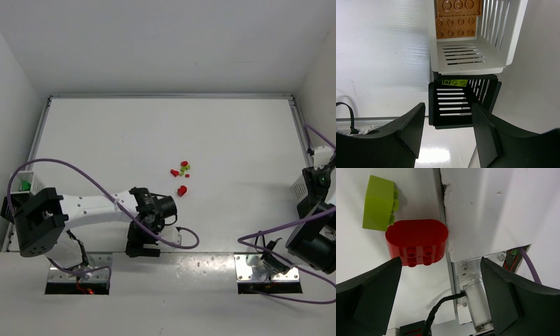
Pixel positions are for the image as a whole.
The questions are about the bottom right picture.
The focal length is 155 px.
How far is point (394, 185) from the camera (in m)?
0.136
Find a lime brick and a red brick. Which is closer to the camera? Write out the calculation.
Lime brick: pixel (379, 203), depth: about 11.3 cm
Red brick: pixel (417, 242), depth: about 14.8 cm
Depths: 11.3 < 14.8
Closer to the camera: lime brick
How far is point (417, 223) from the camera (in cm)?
16.7
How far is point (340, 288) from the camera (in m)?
0.076
